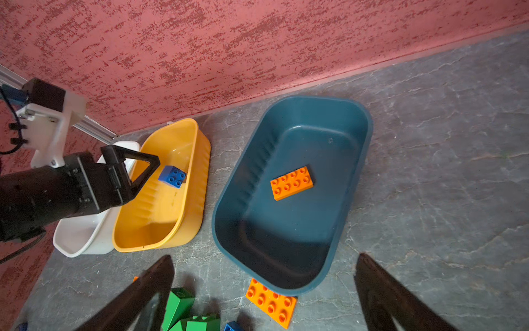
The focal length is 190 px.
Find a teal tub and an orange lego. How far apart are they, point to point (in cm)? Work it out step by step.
Teal tub: at (329, 120), depth ≈ 30.0 cm
Orange lego: at (292, 181), depth ≈ 29.2 cm
Offset across the image ≈ 11.0 cm
Depth offset = 30.0 − 29.2 = 0.8 cm
Total distance = √(offset across the image² + depth offset²) = √(11.0² + 0.8²) = 11.0 cm
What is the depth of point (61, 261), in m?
0.47
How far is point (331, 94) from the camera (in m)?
0.36
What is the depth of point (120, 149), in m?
0.23
